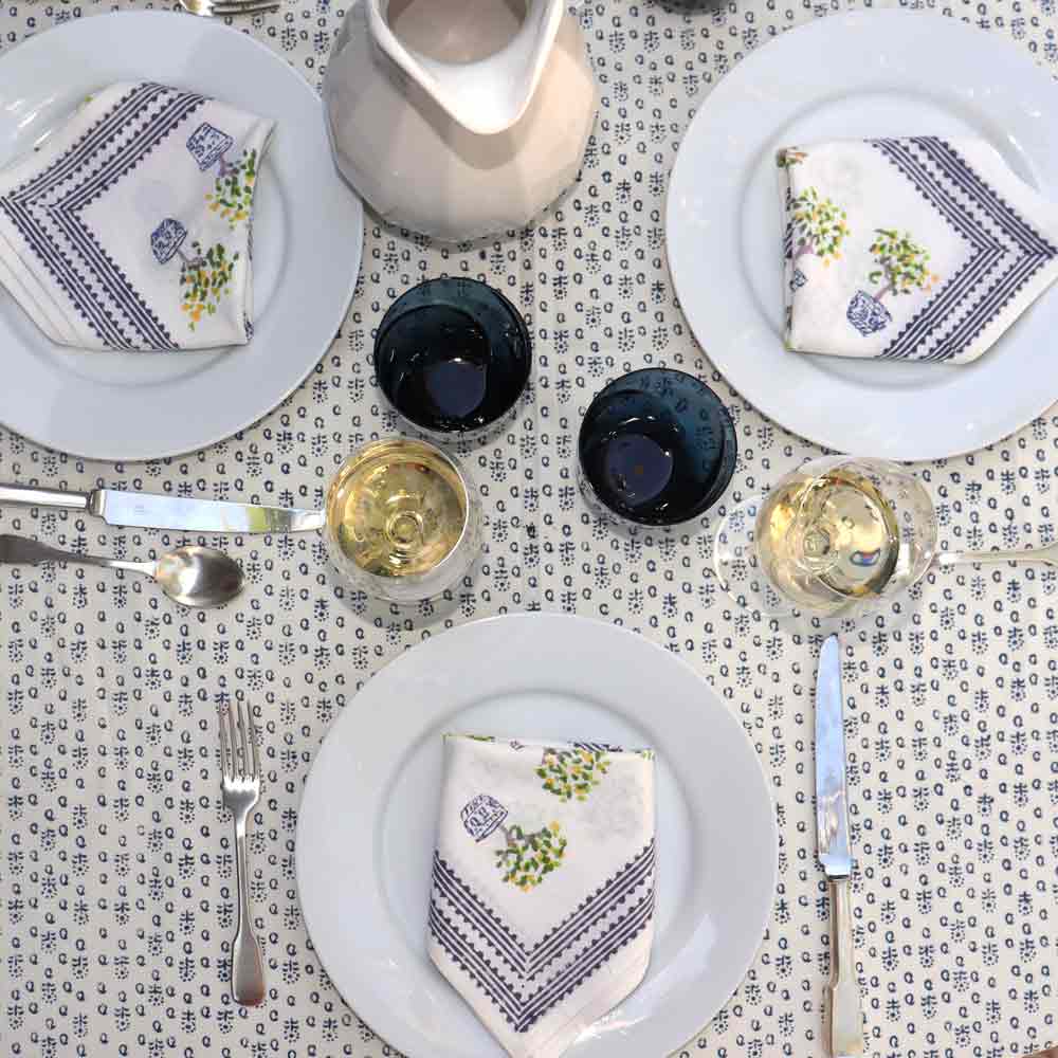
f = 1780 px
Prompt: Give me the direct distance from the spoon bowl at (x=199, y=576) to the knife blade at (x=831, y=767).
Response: 376 mm

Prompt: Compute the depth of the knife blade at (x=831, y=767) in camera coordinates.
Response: 1017 mm

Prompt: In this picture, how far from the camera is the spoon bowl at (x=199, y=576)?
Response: 1018 mm

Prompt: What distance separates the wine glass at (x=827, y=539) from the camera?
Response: 1021 mm

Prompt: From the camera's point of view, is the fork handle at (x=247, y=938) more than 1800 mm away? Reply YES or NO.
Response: NO

